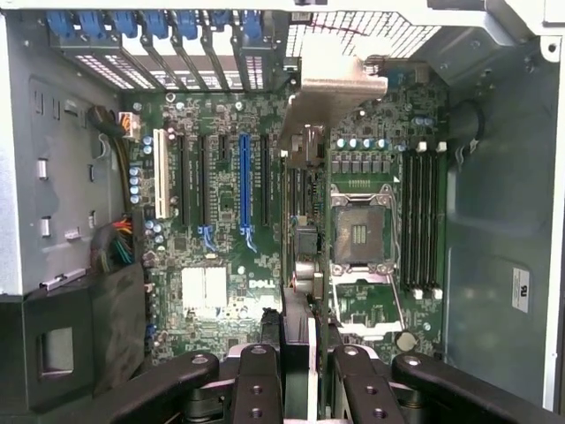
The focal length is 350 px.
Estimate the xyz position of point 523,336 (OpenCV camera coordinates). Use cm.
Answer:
(17.1, 8.5, 24.2)

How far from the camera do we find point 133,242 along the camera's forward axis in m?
0.33

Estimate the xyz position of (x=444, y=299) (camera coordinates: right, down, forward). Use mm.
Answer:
(170, 87, 362)

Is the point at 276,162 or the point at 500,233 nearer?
the point at 500,233

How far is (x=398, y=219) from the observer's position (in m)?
0.36

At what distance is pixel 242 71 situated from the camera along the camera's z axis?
0.28 metres

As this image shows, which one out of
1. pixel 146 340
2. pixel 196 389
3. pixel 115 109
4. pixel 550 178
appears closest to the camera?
pixel 196 389

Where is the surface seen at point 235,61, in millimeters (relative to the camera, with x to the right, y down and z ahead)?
(-36, -118, 264)

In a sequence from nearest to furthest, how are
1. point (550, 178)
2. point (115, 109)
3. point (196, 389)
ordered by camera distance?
point (196, 389) → point (550, 178) → point (115, 109)

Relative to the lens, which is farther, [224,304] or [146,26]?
[224,304]

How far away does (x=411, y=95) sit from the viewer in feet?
1.15

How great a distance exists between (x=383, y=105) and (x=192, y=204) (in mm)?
216

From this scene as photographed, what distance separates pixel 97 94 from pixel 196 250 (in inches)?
6.59

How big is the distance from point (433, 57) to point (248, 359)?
28.8 cm

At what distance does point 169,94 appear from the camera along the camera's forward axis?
342 mm

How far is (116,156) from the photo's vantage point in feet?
1.10

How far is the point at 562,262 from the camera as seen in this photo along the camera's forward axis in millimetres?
213

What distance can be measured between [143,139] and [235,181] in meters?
0.10

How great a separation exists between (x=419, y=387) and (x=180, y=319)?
305 millimetres

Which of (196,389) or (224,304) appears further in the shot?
(224,304)

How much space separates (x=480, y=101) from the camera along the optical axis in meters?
0.30

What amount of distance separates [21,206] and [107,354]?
124 mm

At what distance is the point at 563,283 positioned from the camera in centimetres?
21.3
